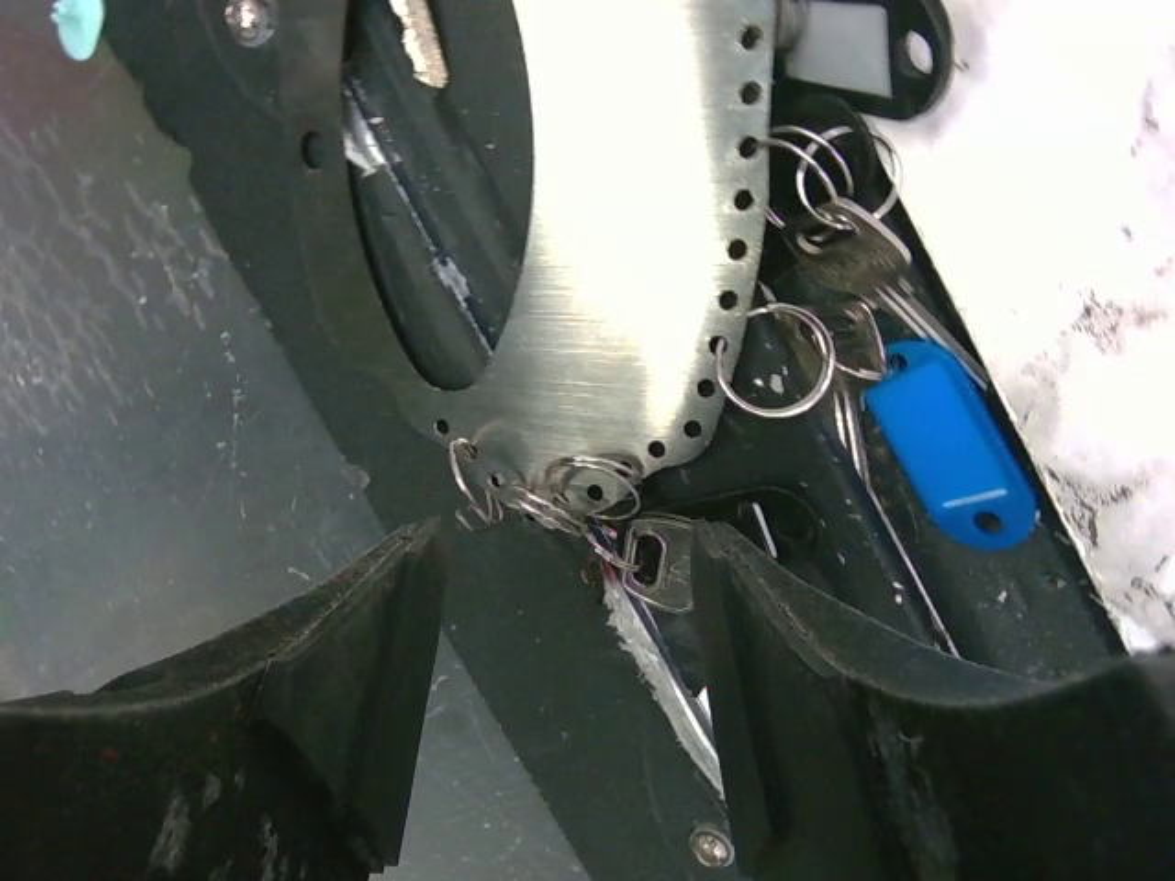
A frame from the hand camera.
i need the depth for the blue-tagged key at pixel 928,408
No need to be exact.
Looks like 14 cm.
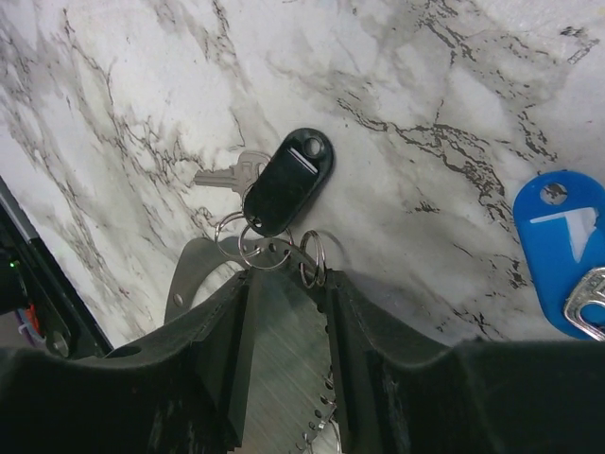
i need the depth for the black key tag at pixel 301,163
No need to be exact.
Looks like 14 cm.
